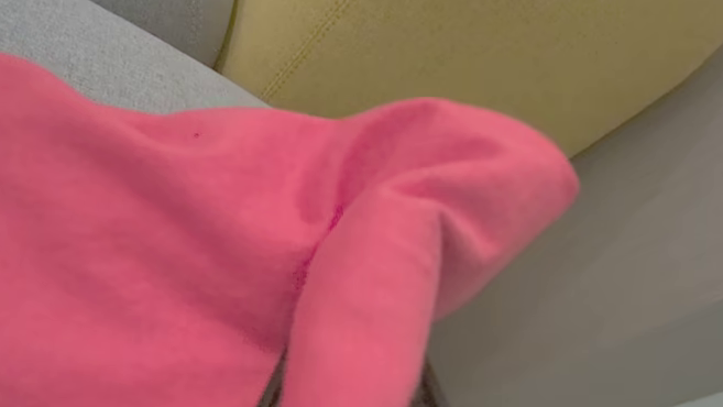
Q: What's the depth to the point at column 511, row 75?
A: The point at column 511, row 75 sits about 465 mm away.
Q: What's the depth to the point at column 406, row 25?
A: The point at column 406, row 25 sits about 428 mm away.
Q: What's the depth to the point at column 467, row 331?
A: The point at column 467, row 331 sits about 570 mm away.
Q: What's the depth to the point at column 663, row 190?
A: The point at column 663, row 190 sits about 473 mm away.
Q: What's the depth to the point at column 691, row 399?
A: The point at column 691, row 399 sits about 614 mm away.
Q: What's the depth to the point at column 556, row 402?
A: The point at column 556, row 402 sits about 579 mm away.
